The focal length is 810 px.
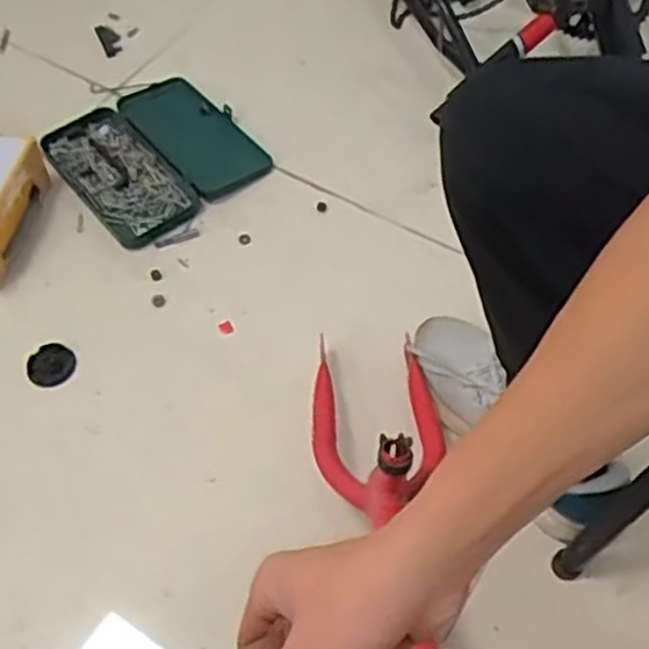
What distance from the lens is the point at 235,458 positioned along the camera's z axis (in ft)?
2.914

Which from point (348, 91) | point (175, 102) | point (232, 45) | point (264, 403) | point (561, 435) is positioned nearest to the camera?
point (561, 435)

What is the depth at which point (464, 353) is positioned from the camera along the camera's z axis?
2.856 ft

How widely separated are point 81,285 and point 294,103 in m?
0.630

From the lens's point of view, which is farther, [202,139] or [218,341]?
[202,139]

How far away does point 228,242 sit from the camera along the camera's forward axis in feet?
3.424

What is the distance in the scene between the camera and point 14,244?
3.269 ft

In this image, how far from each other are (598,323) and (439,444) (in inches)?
19.58

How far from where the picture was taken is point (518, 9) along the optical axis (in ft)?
3.970

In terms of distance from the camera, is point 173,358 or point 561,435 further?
point 173,358

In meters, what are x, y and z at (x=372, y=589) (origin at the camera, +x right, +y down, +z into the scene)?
(0.022, 0.119, 0.367)

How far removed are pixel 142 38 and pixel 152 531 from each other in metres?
0.805

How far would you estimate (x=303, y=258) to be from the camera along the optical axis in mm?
1029

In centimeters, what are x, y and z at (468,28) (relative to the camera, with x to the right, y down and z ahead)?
(22.4, -46.0, 123.8)

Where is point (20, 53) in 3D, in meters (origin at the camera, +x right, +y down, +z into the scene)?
(-0.480, -0.426, 1.257)

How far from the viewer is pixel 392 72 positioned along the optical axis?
5.090ft

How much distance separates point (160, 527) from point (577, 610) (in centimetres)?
42.1

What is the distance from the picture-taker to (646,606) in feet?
2.559

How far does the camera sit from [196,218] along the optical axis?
41.74 inches

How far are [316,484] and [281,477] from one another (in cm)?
3.9

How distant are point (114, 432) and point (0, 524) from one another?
0.147 m

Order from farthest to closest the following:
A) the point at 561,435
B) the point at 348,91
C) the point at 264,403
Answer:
the point at 348,91 > the point at 264,403 > the point at 561,435

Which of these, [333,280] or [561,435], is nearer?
[561,435]
